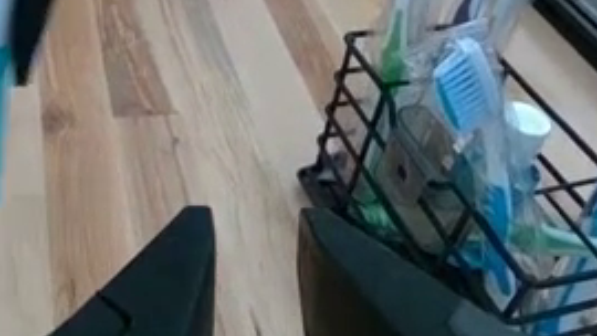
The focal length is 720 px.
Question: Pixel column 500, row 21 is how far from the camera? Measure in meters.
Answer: 0.315

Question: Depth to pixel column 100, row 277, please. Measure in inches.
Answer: 13.7

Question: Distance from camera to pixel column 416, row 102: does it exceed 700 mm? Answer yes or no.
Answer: no

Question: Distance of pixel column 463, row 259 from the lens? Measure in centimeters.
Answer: 30.7

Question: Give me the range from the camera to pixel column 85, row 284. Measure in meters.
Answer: 0.343

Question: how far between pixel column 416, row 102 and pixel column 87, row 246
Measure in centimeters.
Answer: 17.7

